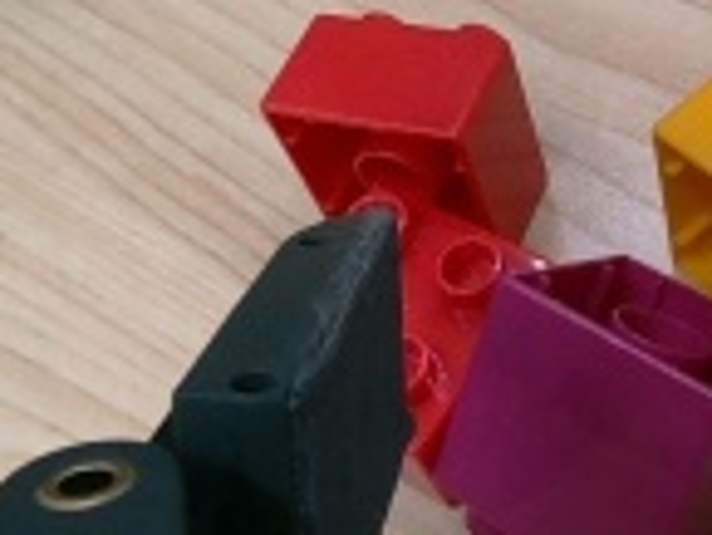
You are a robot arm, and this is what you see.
I want the depth gap: how far behind the magenta brick seen at (611, 429) is pixel (699, 242)?
A: 4.3 cm
B: 9.6 cm
C: 2.9 cm
D: 6.4 cm
C: 2.9 cm

I want the depth gap: how far behind pixel (85, 503) is pixel (238, 2)?
A: 15.0 cm
B: 7.5 cm
A: 15.0 cm

I want the depth gap: how far behind pixel (493, 169) is pixel (17, 316)?
A: 1.9 cm
B: 0.9 cm
C: 4.1 cm
C: 4.1 cm

I want the depth gap: how far behind pixel (562, 527) is pixel (370, 159)?
A: 3.4 cm
B: 2.1 cm
C: 5.6 cm
D: 9.2 cm
A: 3.4 cm

How far would I have to move to get from the magenta brick seen at (611, 429) to pixel (493, 169) in a straight line?
A: 7.4 cm
B: 11.5 cm
C: 4.8 cm
D: 17.9 cm
C: 4.8 cm

Based on this photo, what's the distance between pixel (562, 527) and pixel (699, 242)?
A: 0.5 cm
B: 4.7 cm
C: 1.0 cm
D: 2.2 cm
B: 4.7 cm

